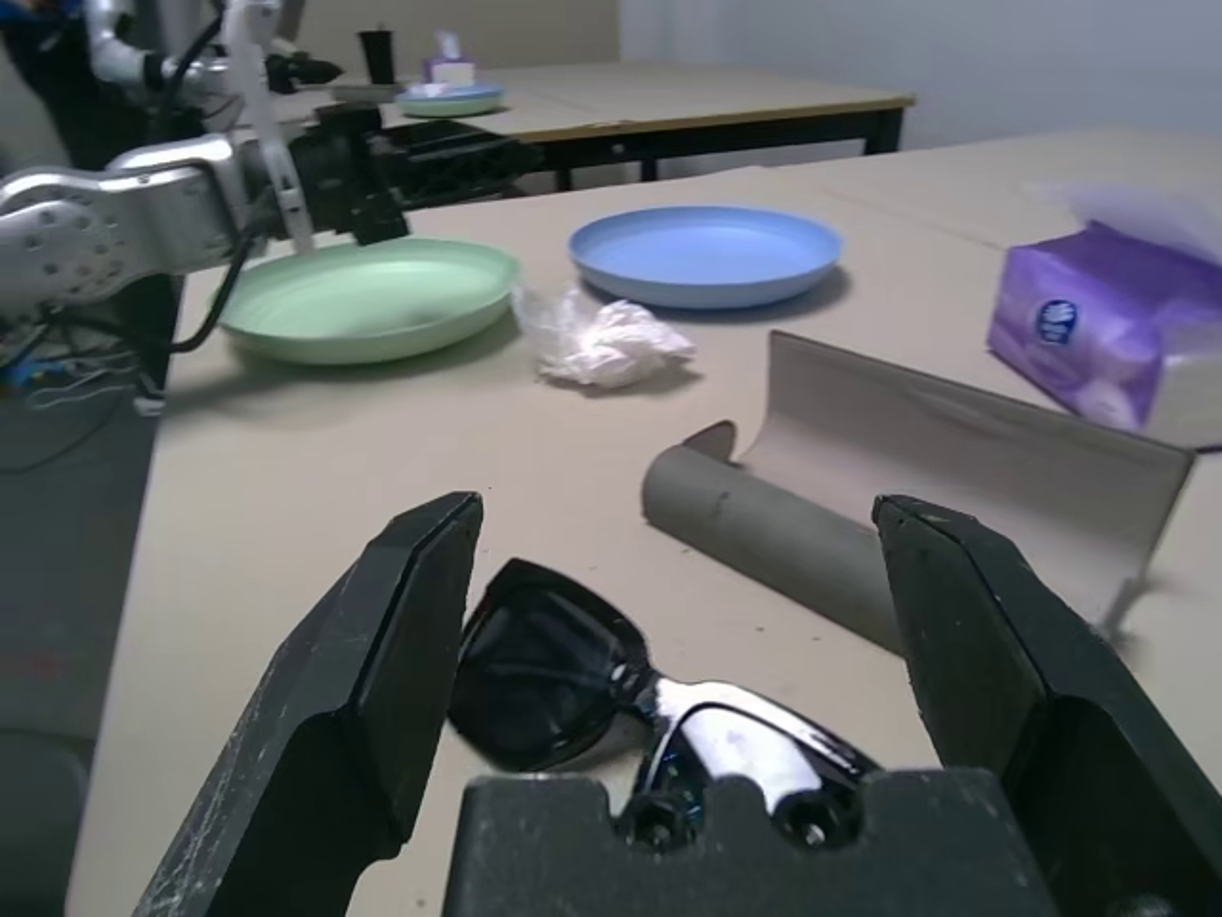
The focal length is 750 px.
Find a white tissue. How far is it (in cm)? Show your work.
Location: (613, 344)
Edges: (590, 384), (608, 303)
Size in pixels = √((608 - 590)² + (384 - 303)²) = 83 px
Physical size ≈ 4.4 cm
Depth = focal length · physical size / size in pixels = 750 · 4.4 / 83 = 39.8 cm
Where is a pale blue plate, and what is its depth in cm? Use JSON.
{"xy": [663, 256], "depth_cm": 54.1}
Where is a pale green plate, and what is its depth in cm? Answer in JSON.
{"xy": [401, 297], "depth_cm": 50.1}
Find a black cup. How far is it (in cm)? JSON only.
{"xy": [375, 42], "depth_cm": 178.8}
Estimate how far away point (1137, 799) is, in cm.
6.9
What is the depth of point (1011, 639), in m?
0.085
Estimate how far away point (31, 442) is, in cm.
184.8
